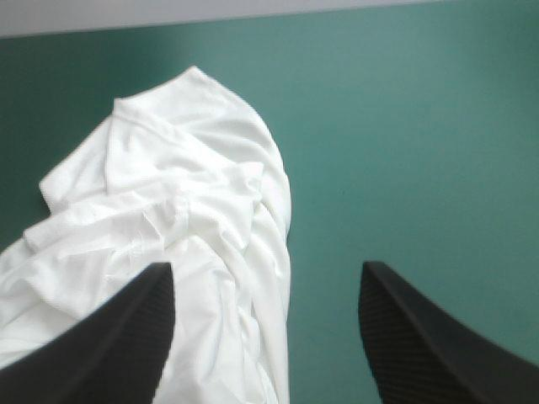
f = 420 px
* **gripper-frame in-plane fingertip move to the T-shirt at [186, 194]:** 7.2 centimeters left / 7.4 centimeters down.
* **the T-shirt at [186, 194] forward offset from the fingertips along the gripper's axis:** 25.1 centimeters.
